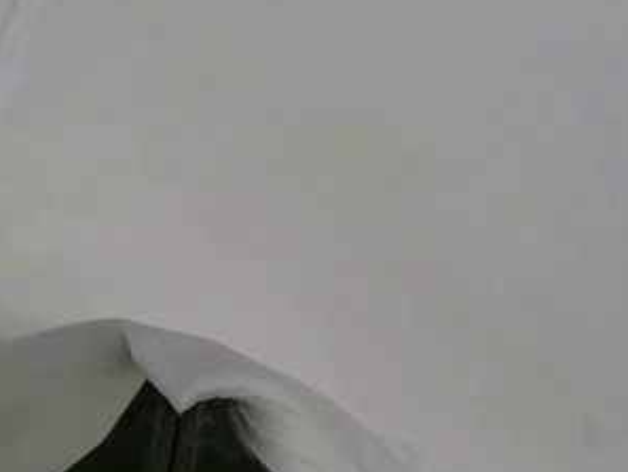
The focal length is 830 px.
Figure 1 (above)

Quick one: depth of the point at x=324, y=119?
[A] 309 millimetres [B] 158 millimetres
A
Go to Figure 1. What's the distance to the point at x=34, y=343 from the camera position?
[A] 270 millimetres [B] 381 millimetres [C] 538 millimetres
A
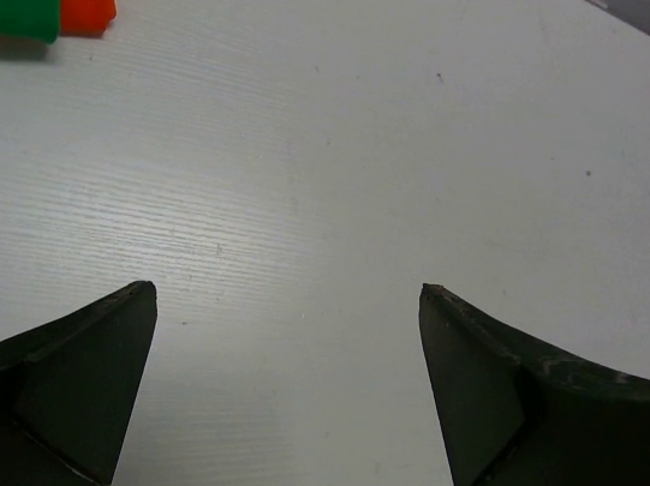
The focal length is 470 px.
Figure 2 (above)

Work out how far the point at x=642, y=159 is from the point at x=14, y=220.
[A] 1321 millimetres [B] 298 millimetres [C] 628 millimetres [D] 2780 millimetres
C
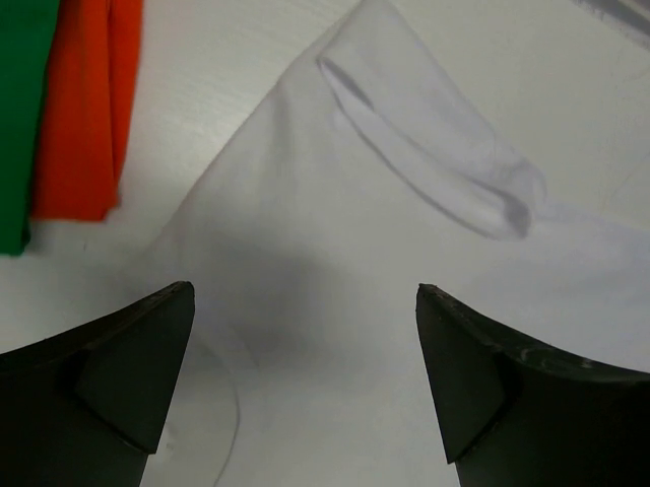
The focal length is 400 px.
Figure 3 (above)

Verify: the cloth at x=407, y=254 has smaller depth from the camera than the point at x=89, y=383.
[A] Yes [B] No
B
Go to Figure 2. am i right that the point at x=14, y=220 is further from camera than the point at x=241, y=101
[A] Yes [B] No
B
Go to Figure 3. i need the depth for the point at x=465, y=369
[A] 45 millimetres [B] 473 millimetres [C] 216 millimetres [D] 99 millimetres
D
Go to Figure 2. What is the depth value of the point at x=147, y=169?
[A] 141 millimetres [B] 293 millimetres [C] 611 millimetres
B
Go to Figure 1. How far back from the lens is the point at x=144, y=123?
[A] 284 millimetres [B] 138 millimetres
A
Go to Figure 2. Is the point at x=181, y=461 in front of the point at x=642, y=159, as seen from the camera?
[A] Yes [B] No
A
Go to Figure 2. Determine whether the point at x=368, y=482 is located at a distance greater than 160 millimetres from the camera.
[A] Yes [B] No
A
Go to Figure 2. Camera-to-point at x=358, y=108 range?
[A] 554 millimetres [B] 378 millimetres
B
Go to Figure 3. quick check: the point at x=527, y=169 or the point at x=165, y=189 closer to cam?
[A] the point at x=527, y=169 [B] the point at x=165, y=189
B
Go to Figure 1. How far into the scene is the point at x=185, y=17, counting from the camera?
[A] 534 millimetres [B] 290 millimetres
B
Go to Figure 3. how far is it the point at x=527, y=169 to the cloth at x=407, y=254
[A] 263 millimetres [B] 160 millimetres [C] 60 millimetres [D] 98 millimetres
D
